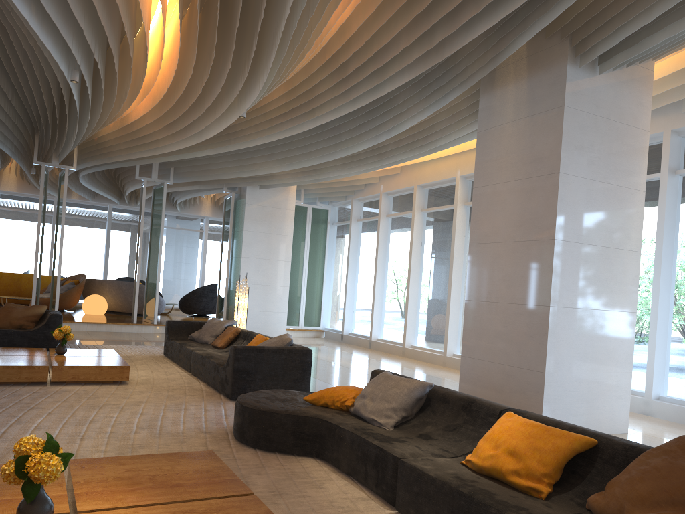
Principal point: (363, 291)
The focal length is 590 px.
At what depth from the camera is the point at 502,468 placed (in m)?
3.07

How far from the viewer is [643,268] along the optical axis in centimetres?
768

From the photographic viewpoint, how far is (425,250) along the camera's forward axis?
12007mm

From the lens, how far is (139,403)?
5.80 metres

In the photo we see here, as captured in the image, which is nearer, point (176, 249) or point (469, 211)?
point (469, 211)

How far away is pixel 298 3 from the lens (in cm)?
526

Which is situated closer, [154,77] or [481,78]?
[481,78]

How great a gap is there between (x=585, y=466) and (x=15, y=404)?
16.0 ft

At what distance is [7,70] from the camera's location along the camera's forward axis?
27.4ft

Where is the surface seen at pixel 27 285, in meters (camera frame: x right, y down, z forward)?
(-8.93, -0.15, 15.77)

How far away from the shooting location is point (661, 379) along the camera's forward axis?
7299mm

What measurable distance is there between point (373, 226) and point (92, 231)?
1057 centimetres

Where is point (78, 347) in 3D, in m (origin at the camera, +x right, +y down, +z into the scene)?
(-4.66, 0.92, 9.71)

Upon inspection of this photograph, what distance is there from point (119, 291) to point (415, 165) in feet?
27.7

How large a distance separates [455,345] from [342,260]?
16.9 ft

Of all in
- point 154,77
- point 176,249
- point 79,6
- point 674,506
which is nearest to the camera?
point 674,506

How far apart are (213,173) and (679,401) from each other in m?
9.95

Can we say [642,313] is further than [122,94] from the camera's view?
No

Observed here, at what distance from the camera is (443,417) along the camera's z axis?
13.5 ft

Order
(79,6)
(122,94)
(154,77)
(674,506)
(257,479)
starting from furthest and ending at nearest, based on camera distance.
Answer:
(122,94) > (154,77) > (79,6) > (257,479) > (674,506)

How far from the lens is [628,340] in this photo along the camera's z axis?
6.08 metres

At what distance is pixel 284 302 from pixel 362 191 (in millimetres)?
3275

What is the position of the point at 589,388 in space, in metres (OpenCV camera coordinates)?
(2.22, 0.95, 5.82)
